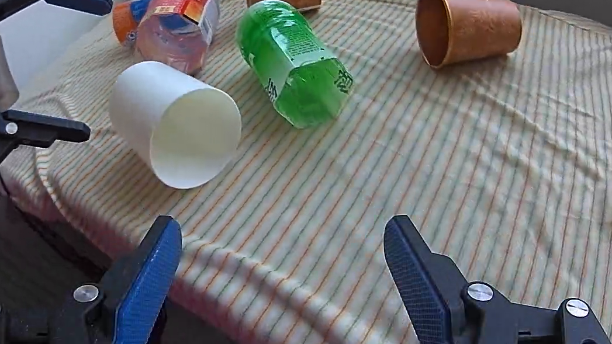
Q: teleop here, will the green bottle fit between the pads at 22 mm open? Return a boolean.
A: false
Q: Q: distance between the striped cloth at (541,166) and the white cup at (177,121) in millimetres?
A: roughly 245 mm
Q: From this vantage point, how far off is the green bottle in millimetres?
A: roughly 250 mm
